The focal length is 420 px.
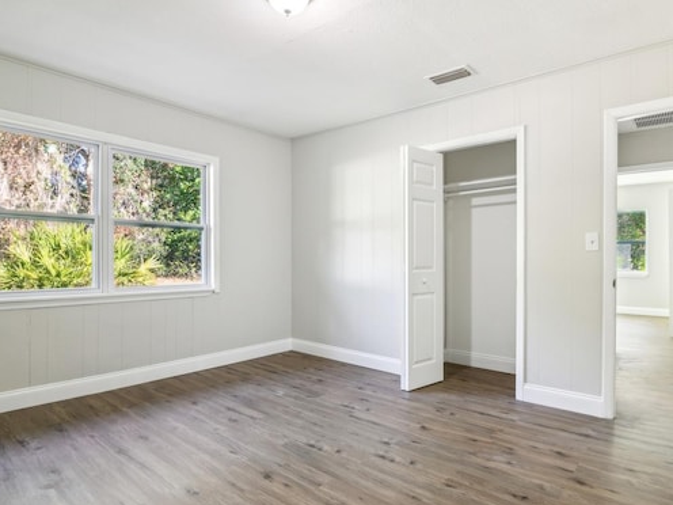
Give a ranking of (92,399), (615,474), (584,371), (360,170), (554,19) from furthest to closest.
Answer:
(360,170), (92,399), (584,371), (554,19), (615,474)

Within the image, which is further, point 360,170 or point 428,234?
point 360,170

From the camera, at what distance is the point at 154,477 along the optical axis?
2401 mm

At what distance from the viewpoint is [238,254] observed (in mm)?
5038

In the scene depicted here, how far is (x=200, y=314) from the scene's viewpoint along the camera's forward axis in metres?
4.65

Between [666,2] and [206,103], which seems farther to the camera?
[206,103]

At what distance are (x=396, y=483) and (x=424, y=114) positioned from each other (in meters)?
3.36

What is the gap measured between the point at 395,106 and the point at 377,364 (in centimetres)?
274

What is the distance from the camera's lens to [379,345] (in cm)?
460

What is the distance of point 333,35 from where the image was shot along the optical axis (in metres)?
2.95

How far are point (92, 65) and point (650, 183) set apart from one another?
954 cm

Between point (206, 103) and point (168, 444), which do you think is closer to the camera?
point (168, 444)

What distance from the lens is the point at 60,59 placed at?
11.4 ft

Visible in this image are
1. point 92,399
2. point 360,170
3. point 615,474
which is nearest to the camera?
point 615,474

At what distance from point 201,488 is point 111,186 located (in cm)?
296

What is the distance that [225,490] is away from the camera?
2229 mm

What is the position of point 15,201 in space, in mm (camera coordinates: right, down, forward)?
(-2586, -412, 3621)

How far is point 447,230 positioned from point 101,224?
3.55 meters

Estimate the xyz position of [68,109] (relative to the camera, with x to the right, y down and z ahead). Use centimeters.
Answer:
(-229, -123, 381)

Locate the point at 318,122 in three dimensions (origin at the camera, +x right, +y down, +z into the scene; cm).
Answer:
(-19, -149, 485)

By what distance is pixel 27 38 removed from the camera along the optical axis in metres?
3.17

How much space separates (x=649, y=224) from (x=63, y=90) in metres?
9.87

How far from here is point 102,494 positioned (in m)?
2.24
